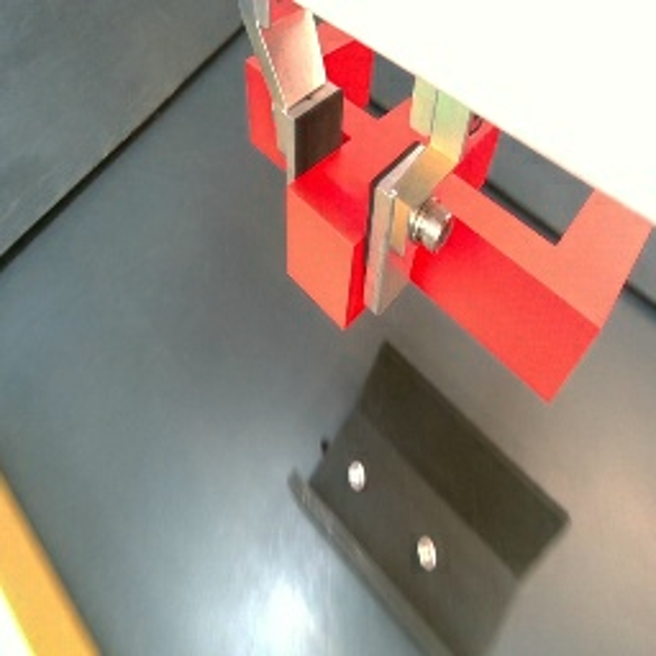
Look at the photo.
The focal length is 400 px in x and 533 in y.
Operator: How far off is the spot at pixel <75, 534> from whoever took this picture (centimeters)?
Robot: 25.2
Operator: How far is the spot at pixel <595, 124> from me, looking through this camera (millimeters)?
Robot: 59
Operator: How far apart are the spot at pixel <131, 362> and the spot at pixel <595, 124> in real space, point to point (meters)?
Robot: 0.294
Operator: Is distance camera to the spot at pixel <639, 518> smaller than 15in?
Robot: Yes
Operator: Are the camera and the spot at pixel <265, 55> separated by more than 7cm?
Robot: Yes
